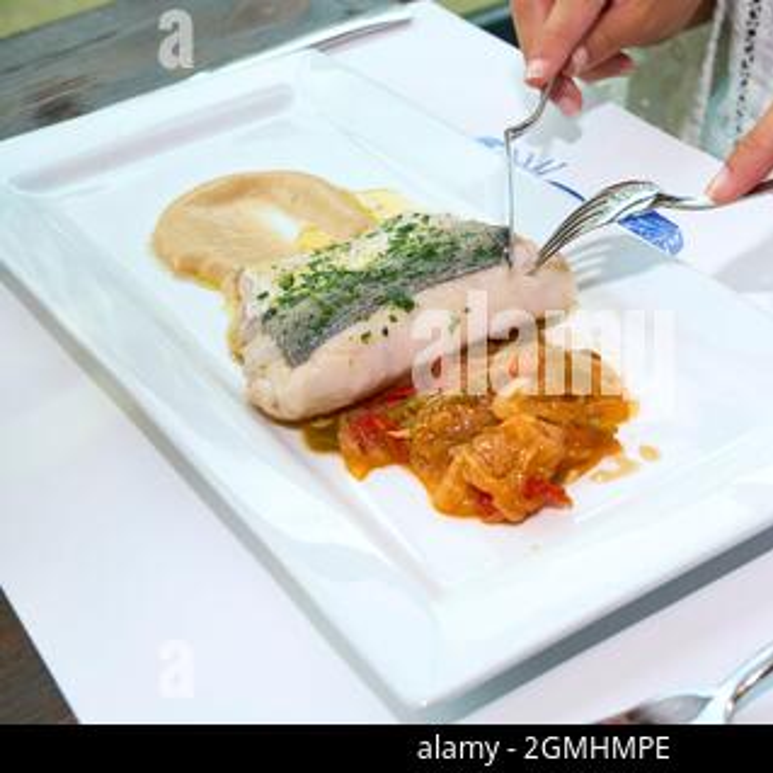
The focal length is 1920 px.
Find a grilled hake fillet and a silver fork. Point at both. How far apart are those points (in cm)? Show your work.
Grilled hake fillet: pixel (376, 308), depth ≈ 59.4 cm
Silver fork: pixel (657, 199), depth ≈ 62.0 cm
Offset in the image plane ≈ 9.6 cm
Depth offset = 62.0 - 59.4 = 2.6 cm
Distance = √(offset in the image plane² + depth offset²) = √(9.6² + 2.6²) = 9.9 cm
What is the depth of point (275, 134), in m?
0.712
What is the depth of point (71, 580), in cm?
53.5
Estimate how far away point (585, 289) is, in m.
0.632
